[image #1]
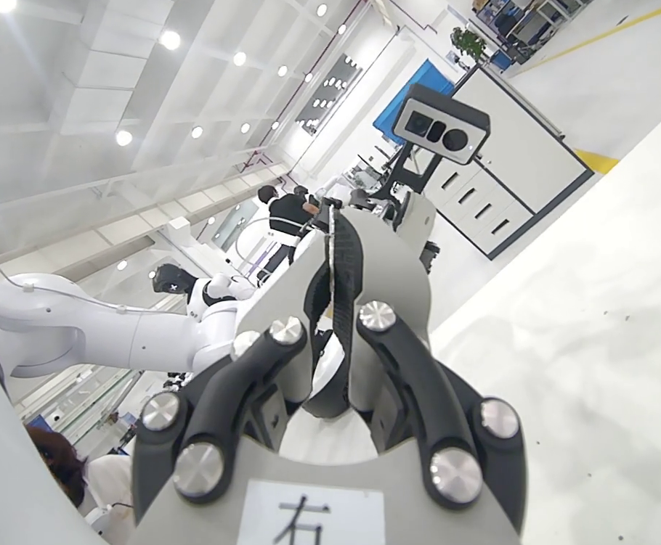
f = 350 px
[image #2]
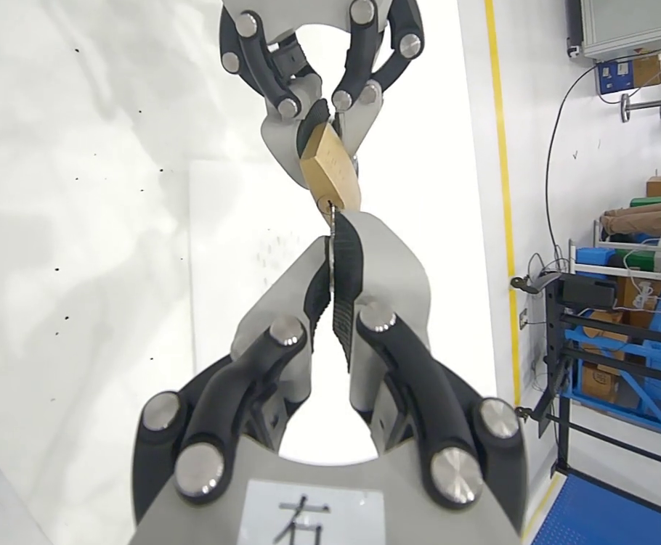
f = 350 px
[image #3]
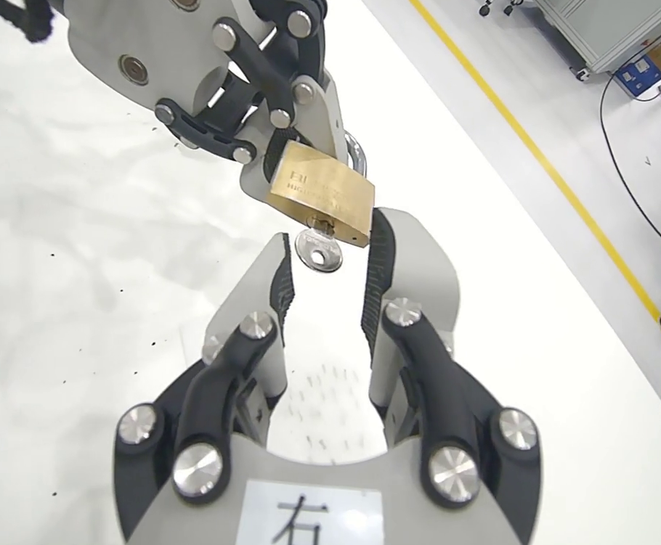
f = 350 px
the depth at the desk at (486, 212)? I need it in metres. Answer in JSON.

{"estimate_m": 0.41}

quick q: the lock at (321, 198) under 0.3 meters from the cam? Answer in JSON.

{"estimate": true}

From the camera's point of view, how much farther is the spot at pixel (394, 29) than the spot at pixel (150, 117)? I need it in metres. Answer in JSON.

{"estimate_m": 1.44}

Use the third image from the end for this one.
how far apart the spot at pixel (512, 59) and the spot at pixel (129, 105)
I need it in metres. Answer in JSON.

{"estimate_m": 5.56}

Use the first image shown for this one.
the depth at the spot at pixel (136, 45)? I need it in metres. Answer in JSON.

{"estimate_m": 3.05}

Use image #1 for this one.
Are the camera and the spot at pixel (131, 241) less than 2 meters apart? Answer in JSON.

{"estimate": false}

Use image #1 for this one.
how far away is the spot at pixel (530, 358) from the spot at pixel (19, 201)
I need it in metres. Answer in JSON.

{"estimate_m": 4.72}

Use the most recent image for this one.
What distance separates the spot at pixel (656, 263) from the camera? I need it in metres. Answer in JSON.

{"estimate_m": 1.92}

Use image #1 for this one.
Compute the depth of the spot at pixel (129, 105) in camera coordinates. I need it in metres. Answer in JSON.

{"estimate_m": 3.72}

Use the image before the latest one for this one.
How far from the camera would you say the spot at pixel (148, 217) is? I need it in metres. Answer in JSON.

{"estimate_m": 0.25}

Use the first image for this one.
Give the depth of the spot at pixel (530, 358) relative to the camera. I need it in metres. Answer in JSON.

{"estimate_m": 0.37}

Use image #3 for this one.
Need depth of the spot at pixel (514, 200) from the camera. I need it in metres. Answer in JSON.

{"estimate_m": 0.44}

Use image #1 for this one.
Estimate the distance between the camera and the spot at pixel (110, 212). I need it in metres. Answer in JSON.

{"estimate_m": 4.82}

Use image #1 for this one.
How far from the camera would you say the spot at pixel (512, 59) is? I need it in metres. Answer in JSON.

{"estimate_m": 5.06}

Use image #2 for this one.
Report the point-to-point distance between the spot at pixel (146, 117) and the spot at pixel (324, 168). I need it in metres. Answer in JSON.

{"estimate_m": 0.18}

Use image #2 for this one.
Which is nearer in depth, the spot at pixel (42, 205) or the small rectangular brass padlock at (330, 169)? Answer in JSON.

{"estimate": "small rectangular brass padlock at (330, 169)"}

